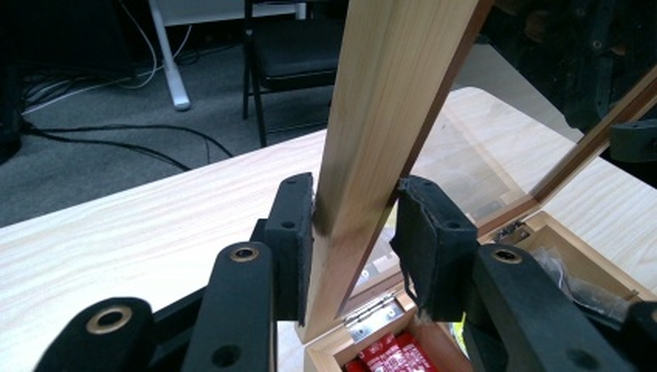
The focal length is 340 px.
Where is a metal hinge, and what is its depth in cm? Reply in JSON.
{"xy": [371, 320], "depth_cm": 20.7}
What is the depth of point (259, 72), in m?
1.06
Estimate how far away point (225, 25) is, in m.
2.07
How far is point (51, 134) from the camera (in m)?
1.37
